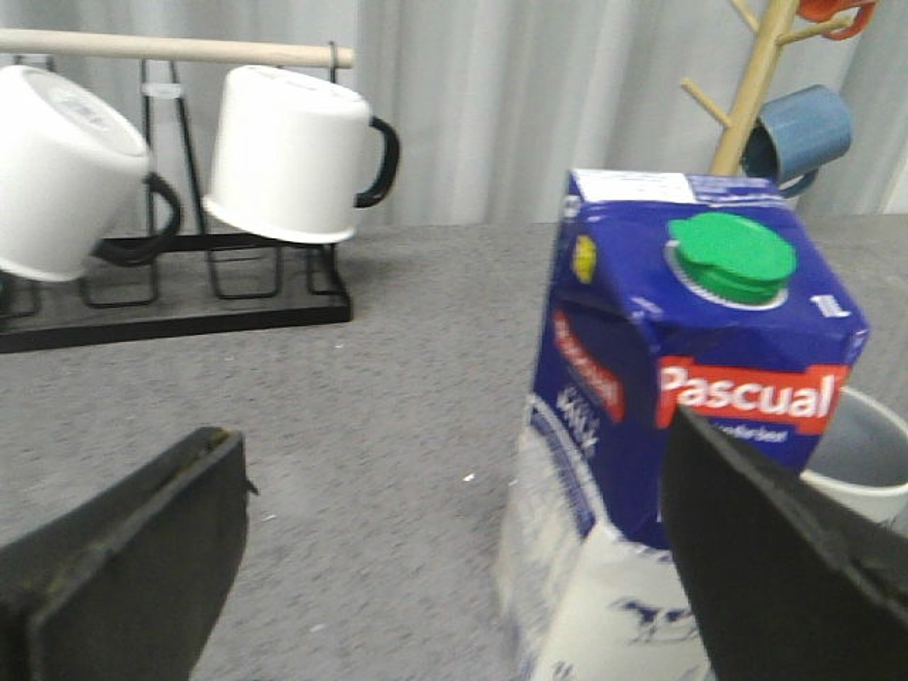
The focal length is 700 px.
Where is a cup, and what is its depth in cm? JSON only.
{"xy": [291, 128], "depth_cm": 39.6}
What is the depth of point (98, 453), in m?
0.370
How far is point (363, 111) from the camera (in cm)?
41.9
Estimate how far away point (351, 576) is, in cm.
32.5
